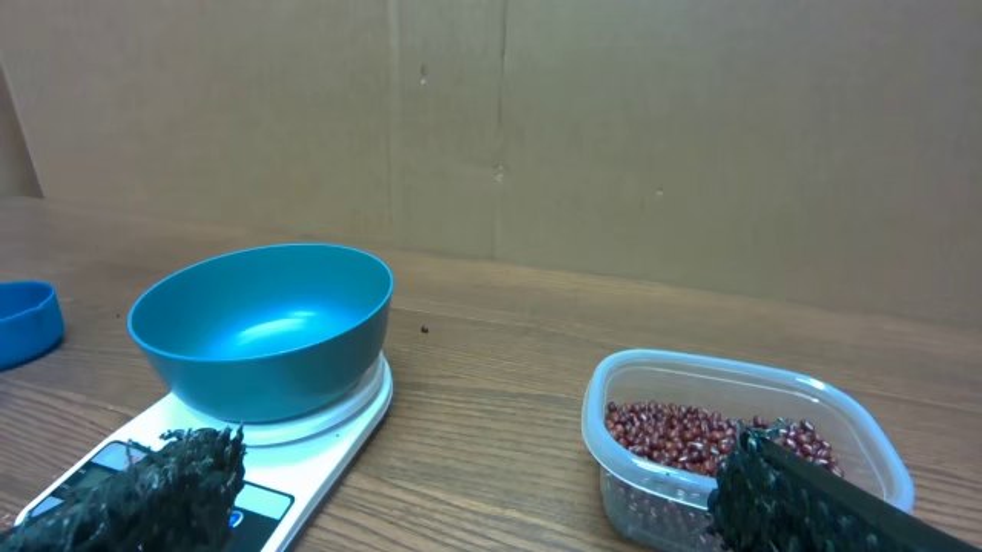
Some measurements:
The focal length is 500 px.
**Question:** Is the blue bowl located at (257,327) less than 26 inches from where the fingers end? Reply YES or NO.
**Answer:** YES

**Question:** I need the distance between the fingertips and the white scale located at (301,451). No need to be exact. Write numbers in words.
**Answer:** Ten inches

